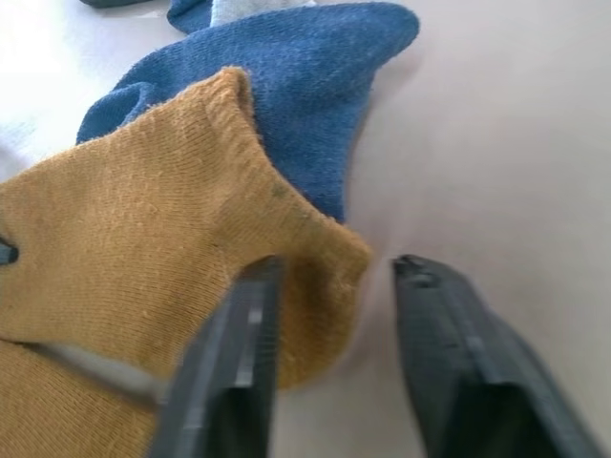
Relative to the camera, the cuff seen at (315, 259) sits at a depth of four inches.
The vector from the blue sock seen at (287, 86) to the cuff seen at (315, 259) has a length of two inches.
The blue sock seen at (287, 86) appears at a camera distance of five inches.
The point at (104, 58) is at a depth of ten inches.
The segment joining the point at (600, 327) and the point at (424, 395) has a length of two inches.
